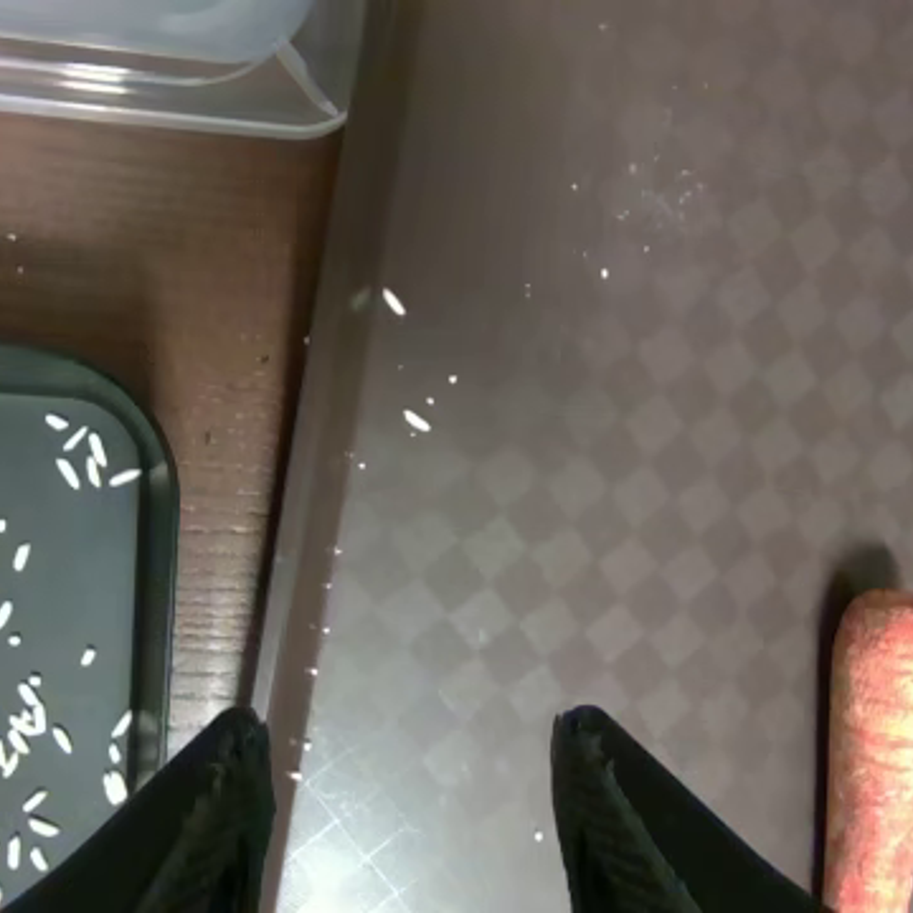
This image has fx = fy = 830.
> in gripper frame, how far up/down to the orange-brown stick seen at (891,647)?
Down 2.4 in.
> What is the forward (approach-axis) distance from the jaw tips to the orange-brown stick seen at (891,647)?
3.7 in.
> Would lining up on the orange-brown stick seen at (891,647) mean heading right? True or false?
true
